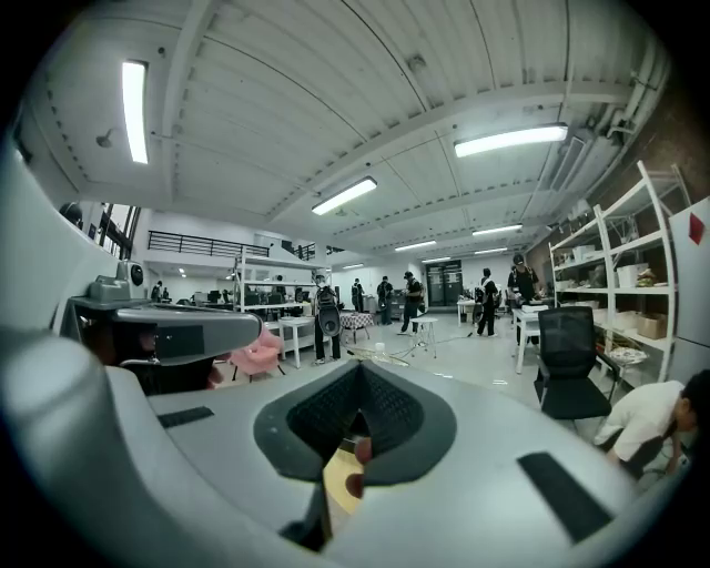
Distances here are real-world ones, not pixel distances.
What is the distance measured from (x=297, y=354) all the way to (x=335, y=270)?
3873mm

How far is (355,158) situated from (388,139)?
0.460 metres

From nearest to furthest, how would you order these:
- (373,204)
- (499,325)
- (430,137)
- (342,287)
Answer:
1. (430,137)
2. (373,204)
3. (499,325)
4. (342,287)

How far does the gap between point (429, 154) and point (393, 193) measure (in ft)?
3.427

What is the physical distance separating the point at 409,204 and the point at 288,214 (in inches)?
103.50

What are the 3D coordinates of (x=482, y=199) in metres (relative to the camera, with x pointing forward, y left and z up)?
(2.470, -2.226, 1.453)

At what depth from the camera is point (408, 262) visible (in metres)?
4.958

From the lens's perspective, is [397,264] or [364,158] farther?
[397,264]

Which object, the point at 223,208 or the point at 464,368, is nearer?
the point at 464,368

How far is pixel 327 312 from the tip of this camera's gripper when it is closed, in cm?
250.3

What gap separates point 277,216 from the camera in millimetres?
3026

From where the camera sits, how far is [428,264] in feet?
18.958

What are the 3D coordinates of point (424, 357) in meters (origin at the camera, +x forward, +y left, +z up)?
(2.722, -1.159, -1.414)

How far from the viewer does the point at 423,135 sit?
152.8 centimetres

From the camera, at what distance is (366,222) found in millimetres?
4036

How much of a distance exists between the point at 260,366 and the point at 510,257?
7.228 m

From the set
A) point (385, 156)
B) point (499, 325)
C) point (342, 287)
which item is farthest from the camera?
point (342, 287)

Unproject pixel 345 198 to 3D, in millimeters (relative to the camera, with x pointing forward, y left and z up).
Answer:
(2265, 202, 1167)

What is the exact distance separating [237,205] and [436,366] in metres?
4.750

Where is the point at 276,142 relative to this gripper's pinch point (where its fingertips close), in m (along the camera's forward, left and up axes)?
(1.451, 0.990, 1.697)

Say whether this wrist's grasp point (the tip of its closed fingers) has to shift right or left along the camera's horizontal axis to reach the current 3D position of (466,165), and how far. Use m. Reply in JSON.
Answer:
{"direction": "right", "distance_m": 1.574}

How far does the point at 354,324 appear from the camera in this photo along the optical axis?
3.933 metres

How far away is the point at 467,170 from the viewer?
2017 millimetres

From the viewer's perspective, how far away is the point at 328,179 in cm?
208.1

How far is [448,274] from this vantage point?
5.371 m

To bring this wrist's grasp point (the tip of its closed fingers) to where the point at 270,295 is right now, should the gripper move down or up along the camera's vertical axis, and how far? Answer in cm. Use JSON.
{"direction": "down", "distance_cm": 26.7}

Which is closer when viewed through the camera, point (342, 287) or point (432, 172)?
point (432, 172)
